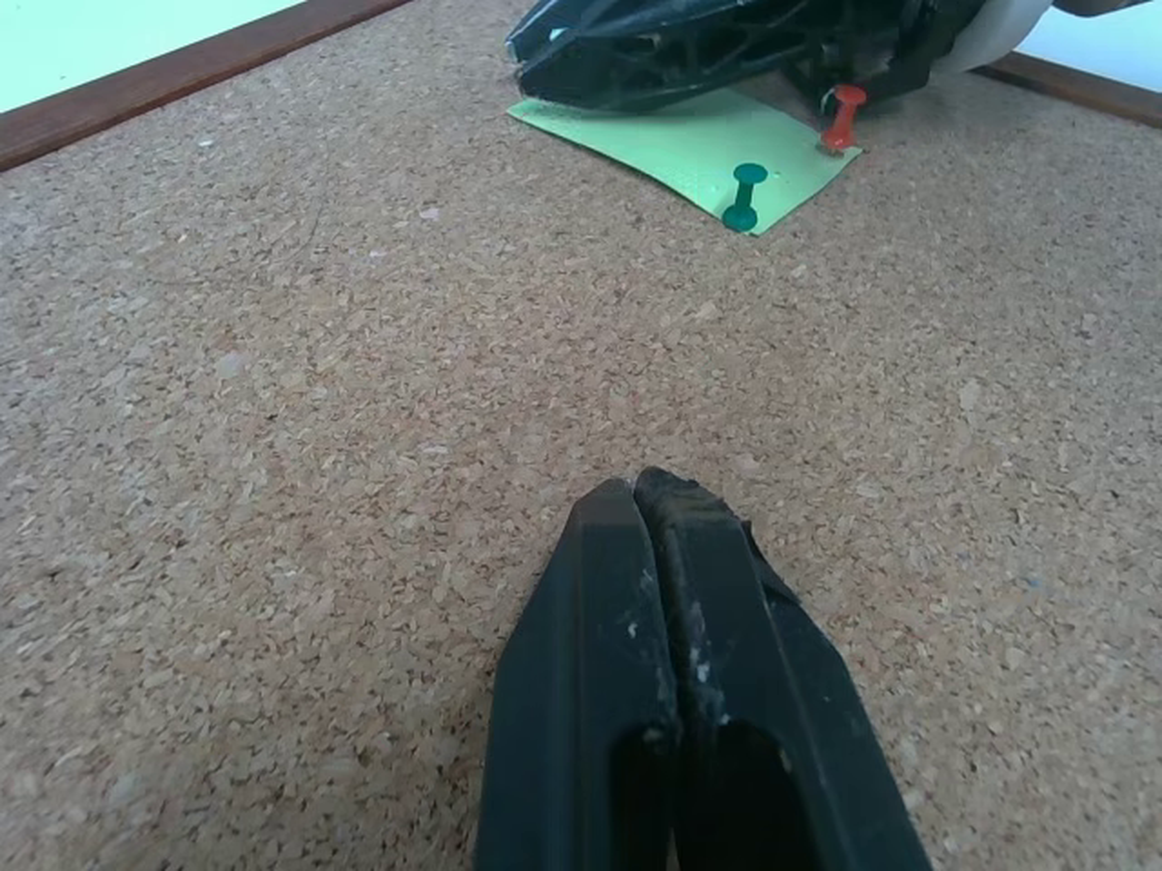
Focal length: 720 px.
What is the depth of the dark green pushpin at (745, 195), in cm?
15.0
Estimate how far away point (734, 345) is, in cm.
13.2
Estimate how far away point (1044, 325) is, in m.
0.143
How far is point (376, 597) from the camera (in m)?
0.096
